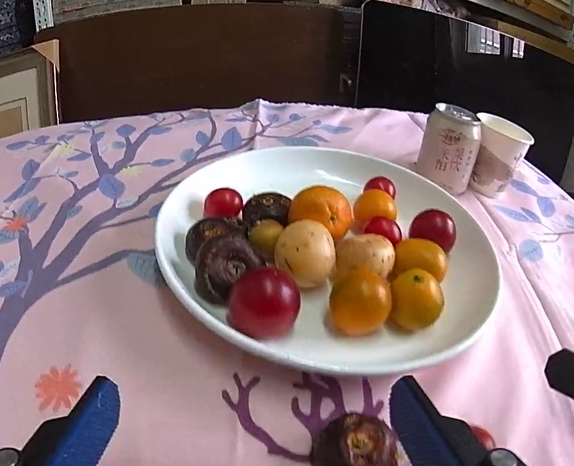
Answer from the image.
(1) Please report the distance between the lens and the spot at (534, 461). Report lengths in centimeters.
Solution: 16.1 centimeters
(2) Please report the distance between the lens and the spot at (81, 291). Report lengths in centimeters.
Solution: 23.7 centimeters
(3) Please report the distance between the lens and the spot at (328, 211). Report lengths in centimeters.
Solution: 26.3 centimeters
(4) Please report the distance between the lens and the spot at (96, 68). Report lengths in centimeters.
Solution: 91.2 centimeters
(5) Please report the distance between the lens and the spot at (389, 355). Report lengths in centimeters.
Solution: 21.2 centimeters
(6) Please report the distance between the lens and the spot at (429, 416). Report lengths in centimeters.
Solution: 8.5 centimeters
